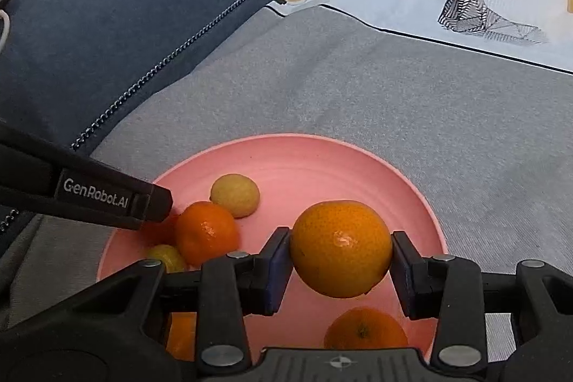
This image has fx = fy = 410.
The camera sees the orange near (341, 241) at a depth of 0.123 m.
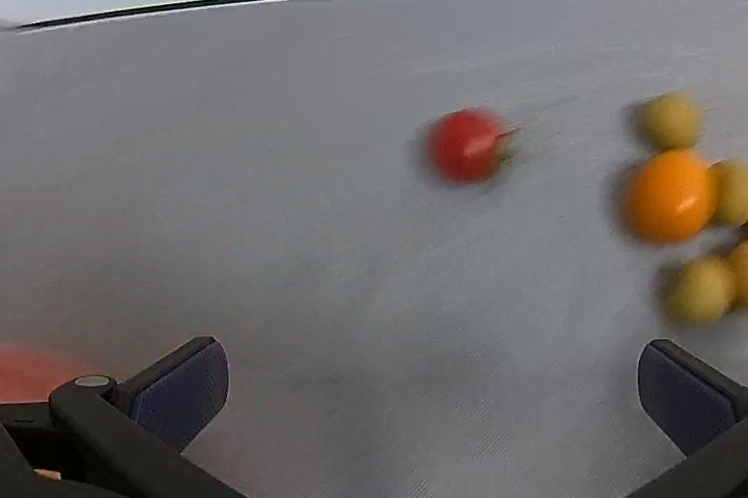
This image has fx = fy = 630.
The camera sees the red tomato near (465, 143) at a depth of 0.260 m.
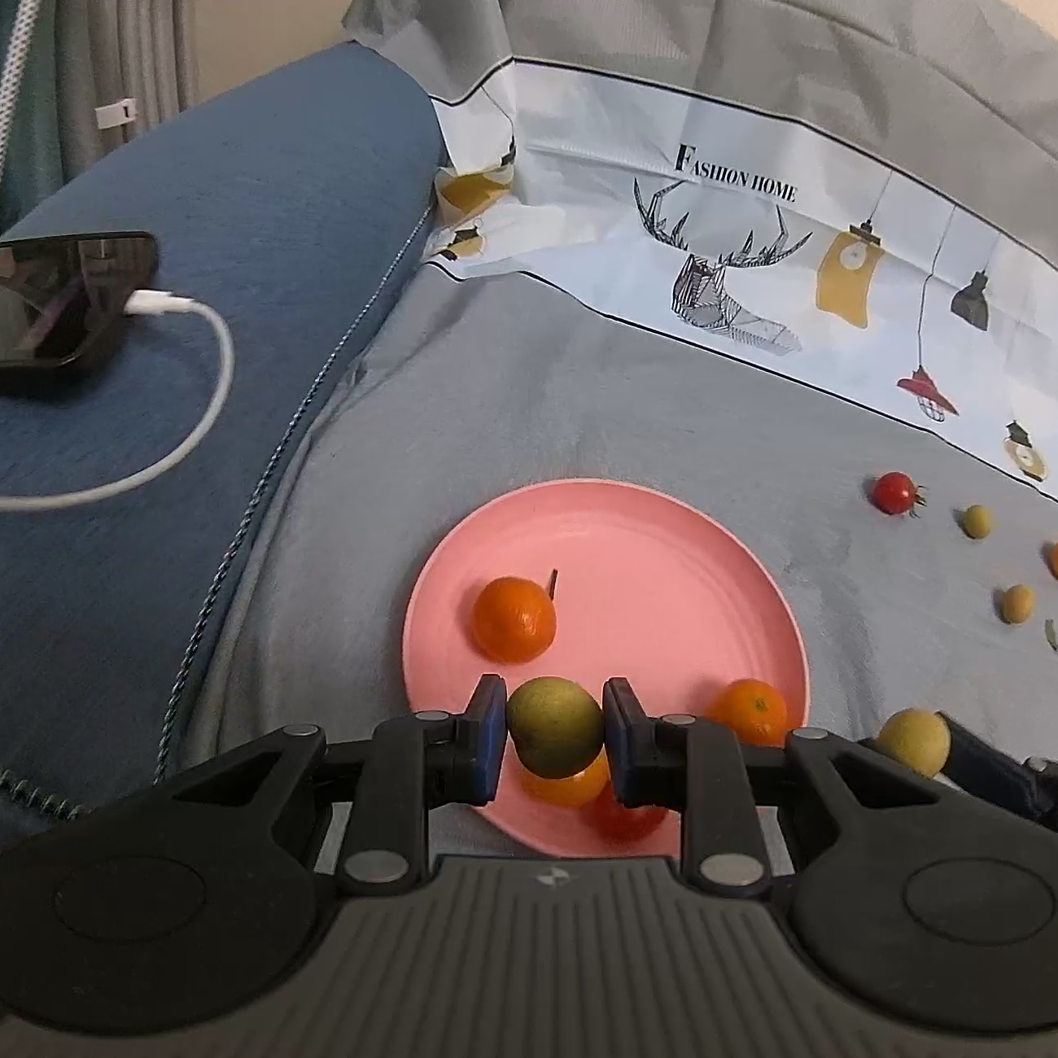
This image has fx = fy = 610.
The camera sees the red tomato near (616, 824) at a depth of 0.237 m.
